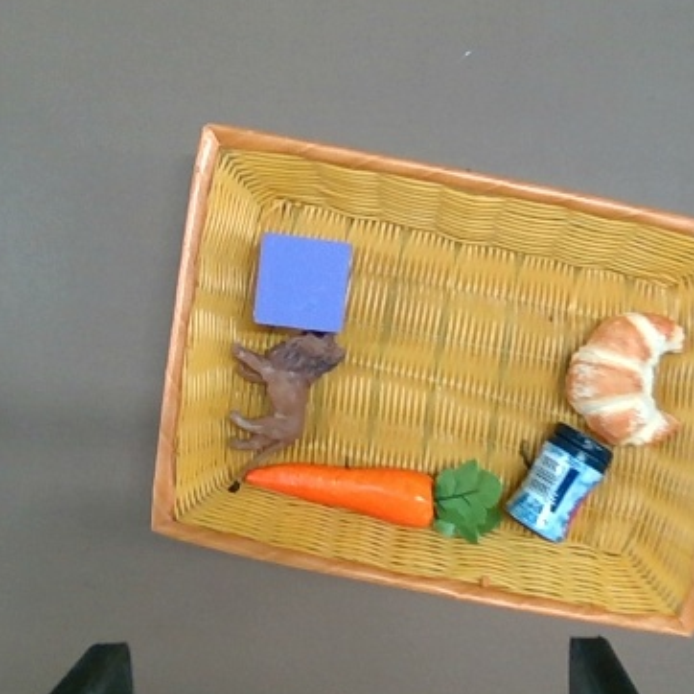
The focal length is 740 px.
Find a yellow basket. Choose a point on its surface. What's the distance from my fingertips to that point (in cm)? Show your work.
Where the fingertips would meet: at (354, 650), depth ≈ 16.4 cm
Yellow basket: at (485, 277), depth ≈ 56.0 cm
Forward = object depth - fingertip depth = 56.0 - 16.4 = 39.6 cm
Right of the fingertips ≈ 7.3 cm
Down from the fingertips ≈ -13.8 cm
Distance = √(forward² + right² + down²) = √(39.6² + 7.3² + (-13.8)²) = 42.6 cm
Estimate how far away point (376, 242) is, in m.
0.558
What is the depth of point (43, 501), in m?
0.564
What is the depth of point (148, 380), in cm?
56.2
